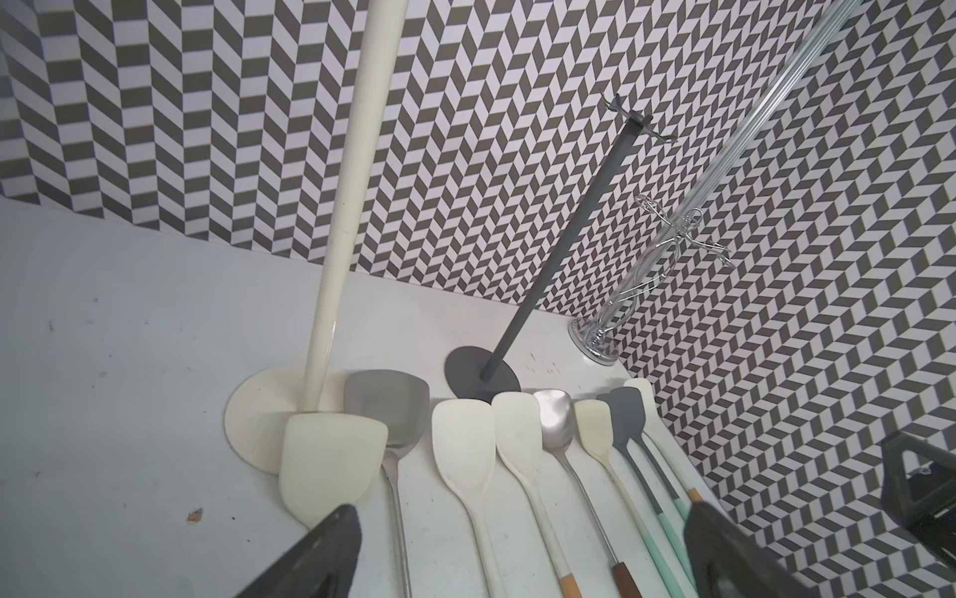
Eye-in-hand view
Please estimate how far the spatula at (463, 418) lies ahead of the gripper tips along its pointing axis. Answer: 288 mm
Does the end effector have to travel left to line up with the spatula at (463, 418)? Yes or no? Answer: yes
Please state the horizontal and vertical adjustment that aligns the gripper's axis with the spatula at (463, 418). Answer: left by 59 mm, down by 228 mm
